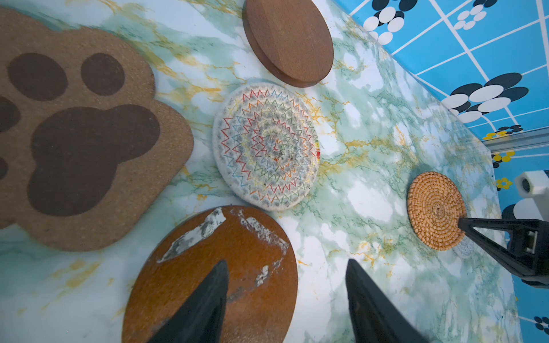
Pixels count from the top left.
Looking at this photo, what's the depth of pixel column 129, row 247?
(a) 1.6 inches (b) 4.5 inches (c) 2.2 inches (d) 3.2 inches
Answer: (b)
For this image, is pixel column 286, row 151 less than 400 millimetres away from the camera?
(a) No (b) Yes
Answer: (b)
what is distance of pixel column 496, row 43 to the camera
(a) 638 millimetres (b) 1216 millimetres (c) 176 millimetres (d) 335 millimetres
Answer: (d)
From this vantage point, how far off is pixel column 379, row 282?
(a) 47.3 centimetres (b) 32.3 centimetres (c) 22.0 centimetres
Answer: (c)
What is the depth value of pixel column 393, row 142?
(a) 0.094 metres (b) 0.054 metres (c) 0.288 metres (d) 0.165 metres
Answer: (c)
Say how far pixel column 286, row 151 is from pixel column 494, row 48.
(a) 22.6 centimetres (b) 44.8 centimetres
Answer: (b)
